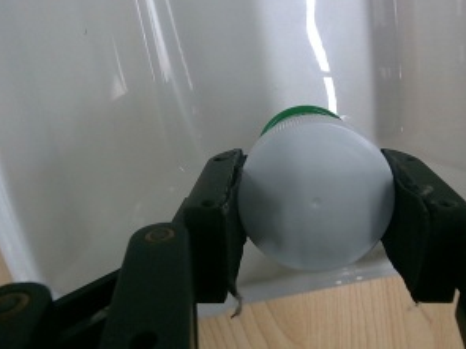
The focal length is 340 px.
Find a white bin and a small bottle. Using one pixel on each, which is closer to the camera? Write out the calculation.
White bin: pixel (127, 70), depth ~ 19.1 cm
Small bottle: pixel (315, 193), depth ~ 8.6 cm
Compare the depths: 8.6 < 19.1
Closer: small bottle
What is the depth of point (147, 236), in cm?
6.9
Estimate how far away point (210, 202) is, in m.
0.074
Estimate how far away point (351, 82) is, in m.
0.212
